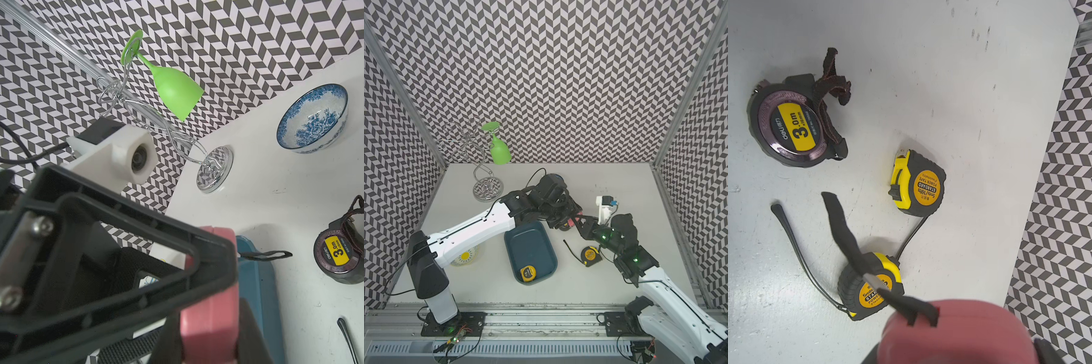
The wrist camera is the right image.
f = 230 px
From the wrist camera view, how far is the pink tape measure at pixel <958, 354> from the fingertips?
1.2in
